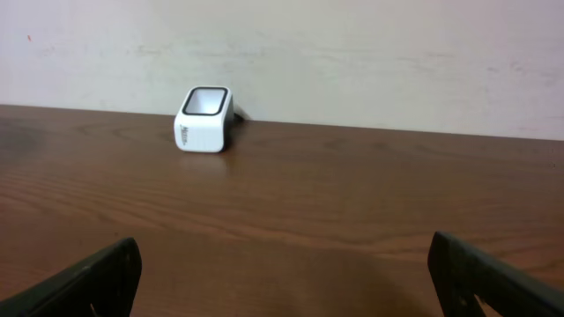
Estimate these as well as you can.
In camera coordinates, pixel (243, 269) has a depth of 11.3in.
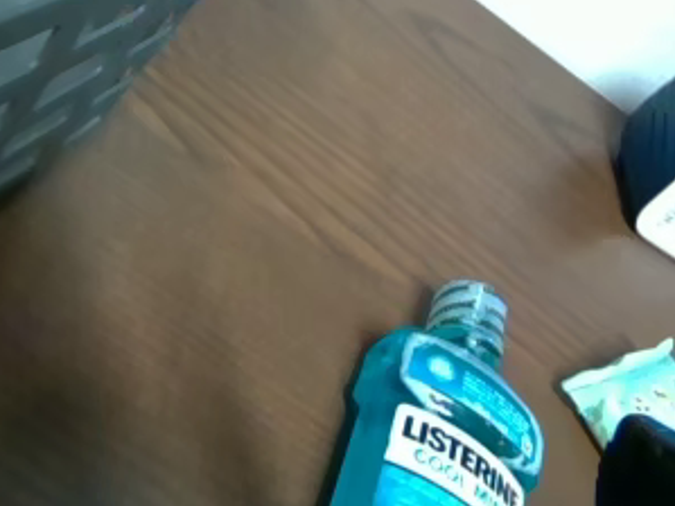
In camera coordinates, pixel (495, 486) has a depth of 10.1in.
